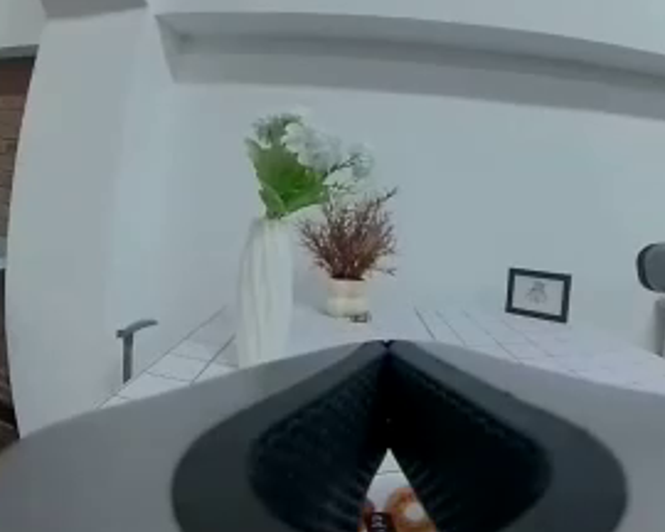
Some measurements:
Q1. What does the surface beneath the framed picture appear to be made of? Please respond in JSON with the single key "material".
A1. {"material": "tile"}

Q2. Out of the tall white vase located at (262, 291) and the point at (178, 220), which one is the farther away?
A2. The point at (178, 220)

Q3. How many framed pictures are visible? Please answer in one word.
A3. One

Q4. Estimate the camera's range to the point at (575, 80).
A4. 87 centimetres

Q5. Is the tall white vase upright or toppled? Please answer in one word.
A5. Upright

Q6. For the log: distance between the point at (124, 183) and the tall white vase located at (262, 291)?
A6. 68 centimetres

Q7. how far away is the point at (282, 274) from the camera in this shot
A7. 50 centimetres

